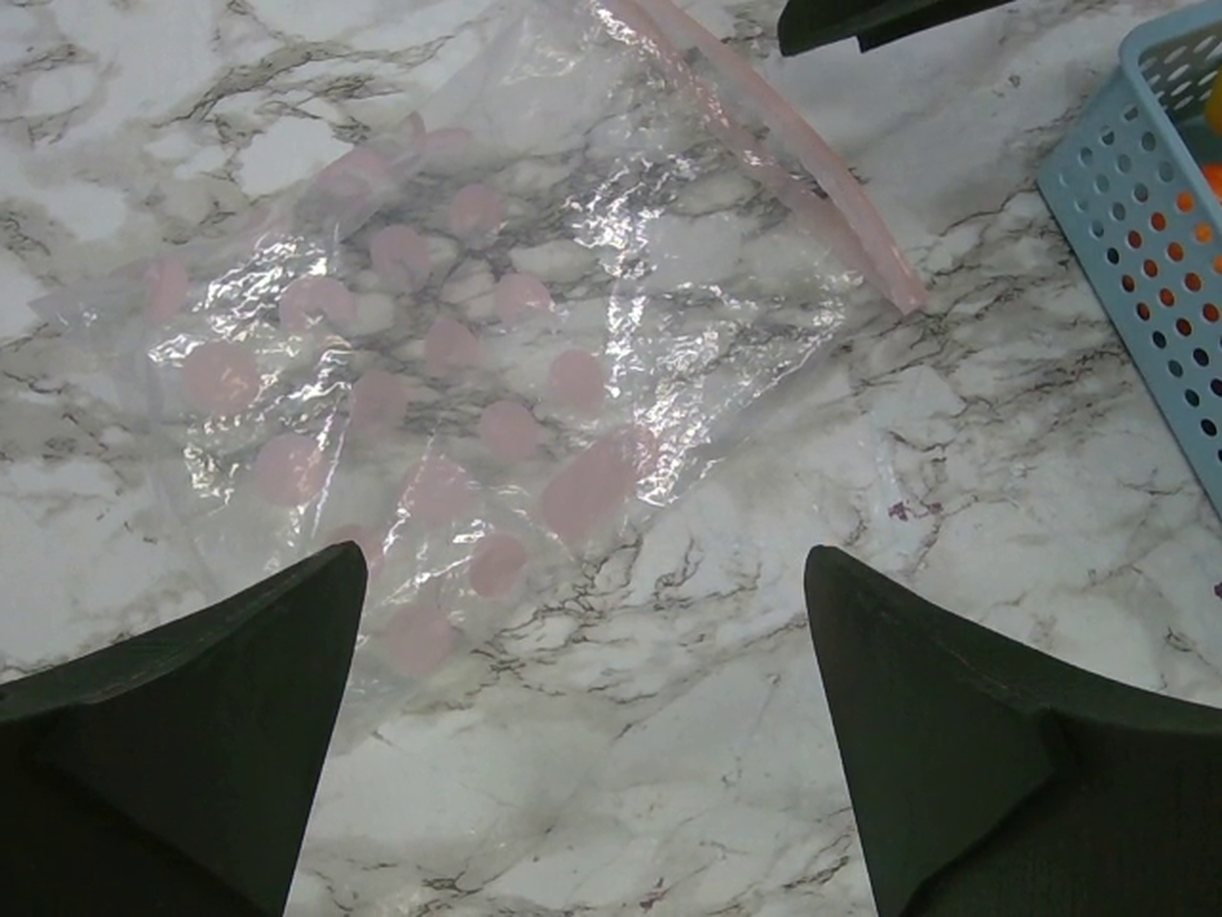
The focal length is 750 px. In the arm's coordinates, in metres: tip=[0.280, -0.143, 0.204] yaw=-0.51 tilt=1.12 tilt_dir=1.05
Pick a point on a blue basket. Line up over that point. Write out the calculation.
Blue basket: pixel (1131, 199)
Where the gripper would land: (591, 613)
Offset right in the picture ≈ 0.234 m
Offset up in the picture ≈ 0.176 m
Picture right, in the arm's axes = (cos(yaw), sin(yaw)) = (cos(-0.51), sin(-0.51)) = (0.873, -0.488)
Picture up, in the arm's axes = (-sin(yaw), cos(yaw)) = (0.488, 0.873)
Move = offset right * picture right + offset up * picture up = 0.234 * (0.873, -0.488) + 0.176 * (0.488, 0.873) = (0.290, 0.039) m
Goal = tip + move = (0.280, -0.143) + (0.290, 0.039) = (0.570, -0.104) m
Distance to move = sqrt(0.290^2 + 0.039^2) = 0.293 m
Lined up before the move (within 0.02 m)? 0.293 >= 0.02, so no
